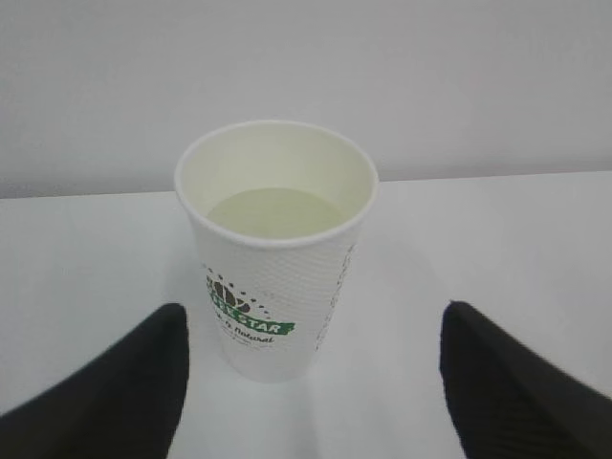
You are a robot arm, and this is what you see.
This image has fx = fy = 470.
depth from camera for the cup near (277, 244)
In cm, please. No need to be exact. The range from the camera to the cup near (277, 244) is 16 centimeters.
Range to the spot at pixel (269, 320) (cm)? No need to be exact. The distance from the camera to the spot at pixel (269, 320) is 20 centimeters.
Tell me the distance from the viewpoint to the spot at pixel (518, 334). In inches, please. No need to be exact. Relative to the camera, the spot at pixel (518, 334) sits at a depth of 11 inches.
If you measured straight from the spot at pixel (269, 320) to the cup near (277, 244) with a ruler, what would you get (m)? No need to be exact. Between the spot at pixel (269, 320) and the cup near (277, 244), the distance is 0.05 meters.
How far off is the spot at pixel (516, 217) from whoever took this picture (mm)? The camera sees the spot at pixel (516, 217) at a depth of 366 millimeters.
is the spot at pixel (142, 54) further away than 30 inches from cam no
